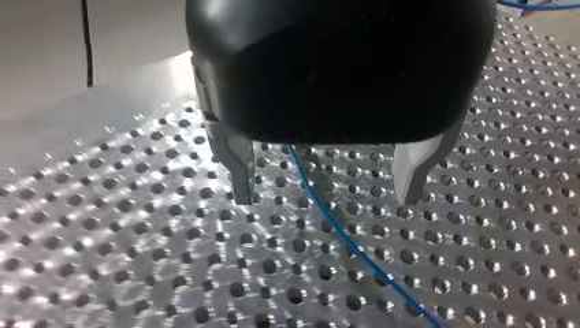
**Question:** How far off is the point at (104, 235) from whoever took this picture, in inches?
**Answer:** It's roughly 8.7 in from the lens.

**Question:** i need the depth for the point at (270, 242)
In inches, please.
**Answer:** Somewhere near 8.7 in.

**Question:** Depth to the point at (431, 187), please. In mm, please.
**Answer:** It's about 249 mm away.

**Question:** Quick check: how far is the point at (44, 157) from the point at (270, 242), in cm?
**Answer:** Roughly 15.1 cm.

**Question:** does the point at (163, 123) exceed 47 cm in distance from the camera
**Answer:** no

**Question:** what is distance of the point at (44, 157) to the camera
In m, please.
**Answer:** The camera is 0.254 m from the point at (44, 157).

